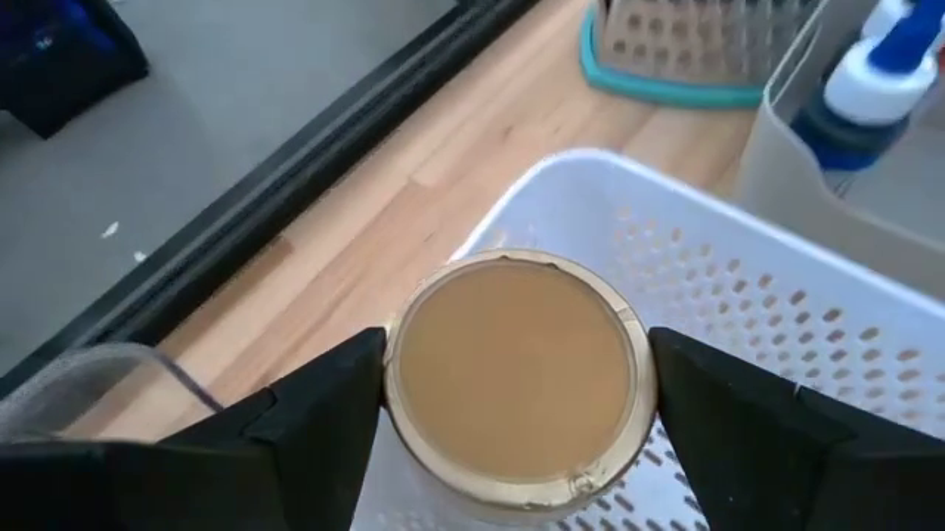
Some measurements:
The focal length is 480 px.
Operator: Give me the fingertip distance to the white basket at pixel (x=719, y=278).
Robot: The fingertips are 4.0 in from the white basket at pixel (x=719, y=278).
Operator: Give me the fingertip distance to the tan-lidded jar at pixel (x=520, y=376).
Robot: The fingertips are 0.5 in from the tan-lidded jar at pixel (x=520, y=376).
